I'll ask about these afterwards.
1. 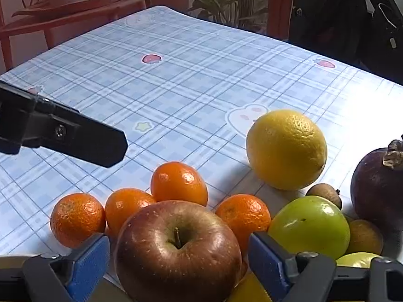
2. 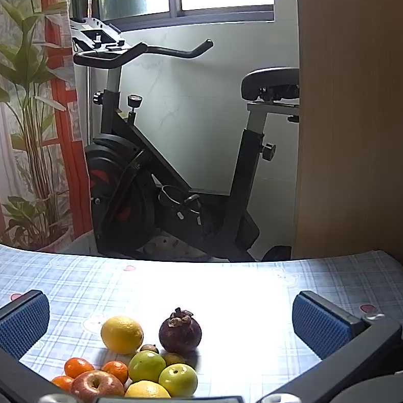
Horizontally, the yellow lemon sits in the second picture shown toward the left.
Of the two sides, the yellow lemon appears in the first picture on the right.
